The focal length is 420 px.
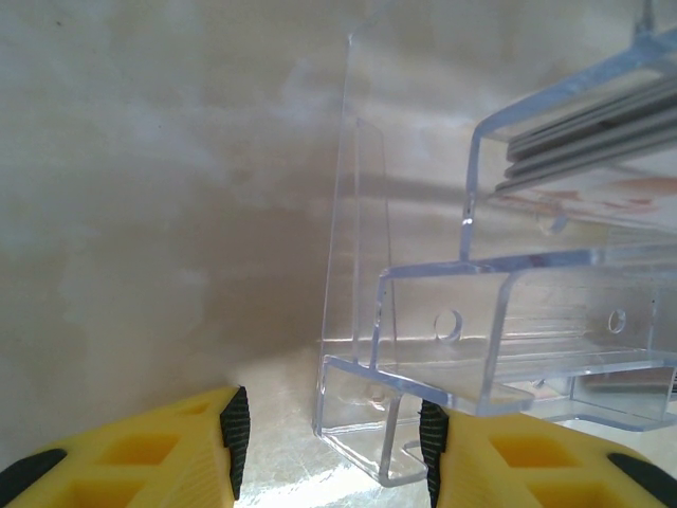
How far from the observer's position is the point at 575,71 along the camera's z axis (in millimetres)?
136

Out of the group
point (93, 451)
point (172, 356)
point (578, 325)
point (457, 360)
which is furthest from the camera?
point (578, 325)

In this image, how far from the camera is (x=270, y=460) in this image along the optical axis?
104mm

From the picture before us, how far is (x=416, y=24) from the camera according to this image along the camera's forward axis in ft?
0.36

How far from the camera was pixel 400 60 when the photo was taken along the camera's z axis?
0.11m

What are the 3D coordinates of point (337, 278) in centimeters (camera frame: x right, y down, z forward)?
(0.2, 0.5, 10.7)

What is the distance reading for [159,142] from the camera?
0.282 ft

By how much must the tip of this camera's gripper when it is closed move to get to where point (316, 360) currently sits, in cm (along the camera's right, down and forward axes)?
(-0.5, -0.8, 1.3)

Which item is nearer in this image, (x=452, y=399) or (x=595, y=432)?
(x=452, y=399)

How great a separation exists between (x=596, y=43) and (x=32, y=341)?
0.18 meters

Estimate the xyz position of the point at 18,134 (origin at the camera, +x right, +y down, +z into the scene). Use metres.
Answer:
(-0.058, -0.023, 0.076)

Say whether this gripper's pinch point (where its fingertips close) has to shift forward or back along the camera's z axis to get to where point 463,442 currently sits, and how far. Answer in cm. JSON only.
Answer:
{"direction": "back", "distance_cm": 2.7}

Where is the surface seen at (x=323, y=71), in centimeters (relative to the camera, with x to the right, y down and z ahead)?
(-0.2, -4.5, 9.9)

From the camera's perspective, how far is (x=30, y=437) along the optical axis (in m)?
0.08

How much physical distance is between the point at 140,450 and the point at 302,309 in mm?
46

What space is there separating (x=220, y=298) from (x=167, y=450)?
0.03 meters

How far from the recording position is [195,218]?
9.0 centimetres

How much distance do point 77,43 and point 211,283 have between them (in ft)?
0.17

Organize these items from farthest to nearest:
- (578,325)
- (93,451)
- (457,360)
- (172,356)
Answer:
(578,325)
(457,360)
(172,356)
(93,451)

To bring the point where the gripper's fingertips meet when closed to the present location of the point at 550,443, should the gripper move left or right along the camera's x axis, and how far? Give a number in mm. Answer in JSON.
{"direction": "right", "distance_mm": 35}

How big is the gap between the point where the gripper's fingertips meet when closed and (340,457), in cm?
2.7

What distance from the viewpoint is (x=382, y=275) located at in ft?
0.37

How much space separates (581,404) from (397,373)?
0.288ft

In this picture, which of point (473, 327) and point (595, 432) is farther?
point (595, 432)

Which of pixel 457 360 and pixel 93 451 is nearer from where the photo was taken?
pixel 93 451

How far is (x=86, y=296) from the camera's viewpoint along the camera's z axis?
0.272ft
